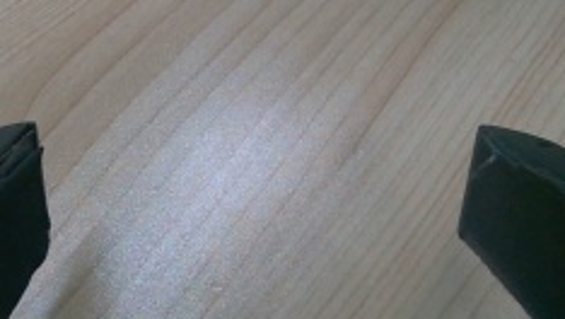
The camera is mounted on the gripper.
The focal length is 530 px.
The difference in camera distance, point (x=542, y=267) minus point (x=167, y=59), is -56 mm.
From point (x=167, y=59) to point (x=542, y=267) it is 102 mm.
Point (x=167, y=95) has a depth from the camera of 138 mm.
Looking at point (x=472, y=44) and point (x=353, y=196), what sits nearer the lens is point (x=353, y=196).
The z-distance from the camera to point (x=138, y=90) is 138 mm.
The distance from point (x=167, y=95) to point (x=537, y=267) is 93 mm.
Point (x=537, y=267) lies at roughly 88 mm from the camera.
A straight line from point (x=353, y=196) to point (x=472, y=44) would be 62 mm long.
